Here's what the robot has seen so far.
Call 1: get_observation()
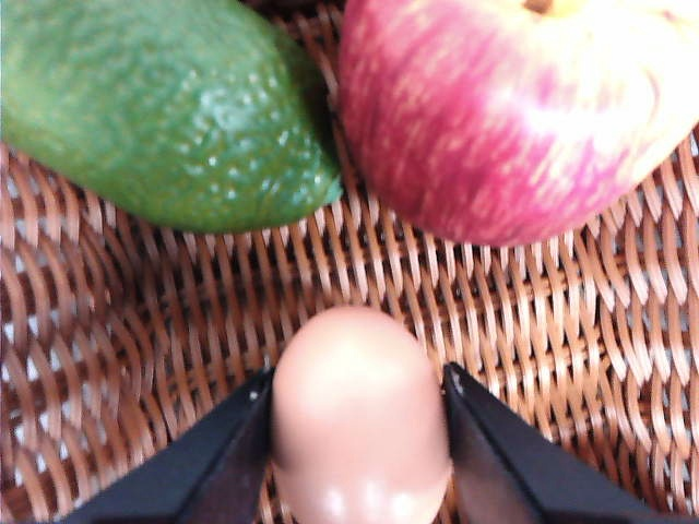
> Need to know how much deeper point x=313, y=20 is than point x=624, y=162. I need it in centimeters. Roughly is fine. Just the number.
6
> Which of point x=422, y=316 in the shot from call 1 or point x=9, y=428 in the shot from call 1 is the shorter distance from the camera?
point x=9, y=428 in the shot from call 1
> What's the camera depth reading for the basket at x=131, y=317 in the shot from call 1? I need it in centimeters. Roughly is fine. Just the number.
13
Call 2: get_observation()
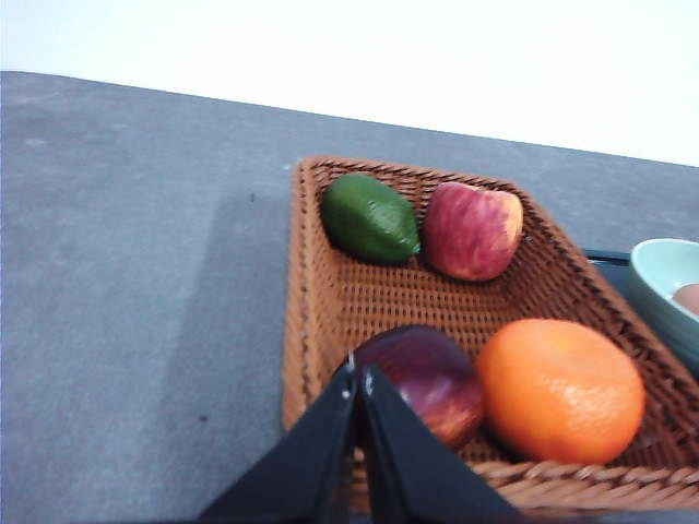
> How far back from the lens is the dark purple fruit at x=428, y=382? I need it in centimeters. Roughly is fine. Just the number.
20
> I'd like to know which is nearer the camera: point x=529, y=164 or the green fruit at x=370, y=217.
green fruit at x=370, y=217
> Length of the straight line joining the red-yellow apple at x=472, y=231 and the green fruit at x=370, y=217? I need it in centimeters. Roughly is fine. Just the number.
7
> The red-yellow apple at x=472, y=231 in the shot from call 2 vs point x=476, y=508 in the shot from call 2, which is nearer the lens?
point x=476, y=508 in the shot from call 2
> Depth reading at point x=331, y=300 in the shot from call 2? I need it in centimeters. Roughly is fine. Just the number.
31
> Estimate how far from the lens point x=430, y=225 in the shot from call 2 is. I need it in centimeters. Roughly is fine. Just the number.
36
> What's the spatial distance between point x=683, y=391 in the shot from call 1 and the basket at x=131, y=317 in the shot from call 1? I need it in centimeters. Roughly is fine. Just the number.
15
